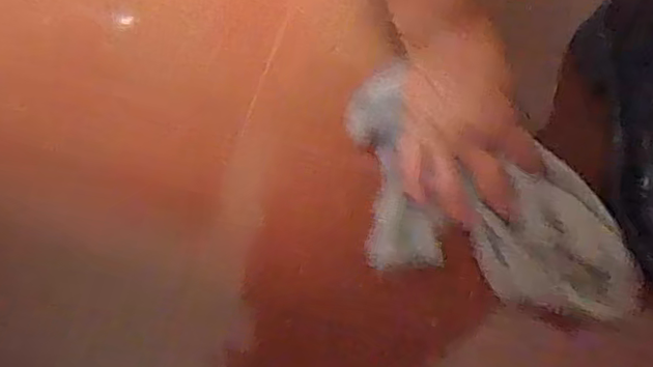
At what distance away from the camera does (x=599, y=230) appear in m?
0.455

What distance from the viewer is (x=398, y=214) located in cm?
46.7

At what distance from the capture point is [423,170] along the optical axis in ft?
1.527

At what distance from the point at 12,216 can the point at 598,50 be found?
625 mm

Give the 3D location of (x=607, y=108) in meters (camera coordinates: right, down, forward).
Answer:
(0.226, -0.060, 0.512)

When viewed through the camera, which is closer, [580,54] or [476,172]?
[476,172]

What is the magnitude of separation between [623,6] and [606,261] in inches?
8.04

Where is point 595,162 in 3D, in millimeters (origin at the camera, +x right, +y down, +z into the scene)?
(221, -17, 521)

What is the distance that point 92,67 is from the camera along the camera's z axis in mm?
788

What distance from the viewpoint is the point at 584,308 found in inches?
17.66

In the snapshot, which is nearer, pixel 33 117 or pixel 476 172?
pixel 476 172

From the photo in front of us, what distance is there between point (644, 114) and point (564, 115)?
0.100m

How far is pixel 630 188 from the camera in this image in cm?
48.0

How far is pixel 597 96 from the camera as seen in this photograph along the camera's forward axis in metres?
0.527

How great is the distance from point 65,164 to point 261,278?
1.194 feet

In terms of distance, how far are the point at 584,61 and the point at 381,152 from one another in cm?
20.2

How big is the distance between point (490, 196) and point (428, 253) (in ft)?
0.200

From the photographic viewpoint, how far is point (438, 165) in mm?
462

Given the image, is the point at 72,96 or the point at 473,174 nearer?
the point at 473,174

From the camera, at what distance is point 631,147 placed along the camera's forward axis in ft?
1.584

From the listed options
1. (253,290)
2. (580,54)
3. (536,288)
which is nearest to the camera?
(536,288)

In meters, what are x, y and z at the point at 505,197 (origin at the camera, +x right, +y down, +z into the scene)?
(0.129, 0.010, 0.458)

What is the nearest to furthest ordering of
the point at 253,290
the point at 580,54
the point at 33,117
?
the point at 580,54 < the point at 33,117 < the point at 253,290
